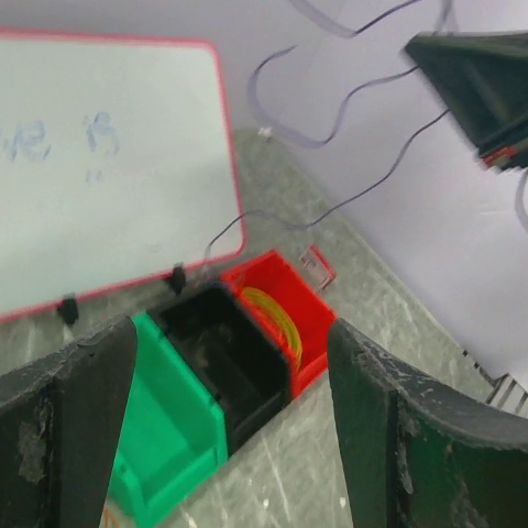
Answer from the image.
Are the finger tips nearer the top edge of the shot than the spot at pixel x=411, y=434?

Yes.

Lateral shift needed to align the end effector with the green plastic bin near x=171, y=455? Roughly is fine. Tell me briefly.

8 centimetres left or so.

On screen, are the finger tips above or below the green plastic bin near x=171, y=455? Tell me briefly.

In the photo, the finger tips are above the green plastic bin near x=171, y=455.

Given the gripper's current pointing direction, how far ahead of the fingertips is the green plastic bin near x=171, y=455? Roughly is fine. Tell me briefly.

About 9 centimetres, forward only.

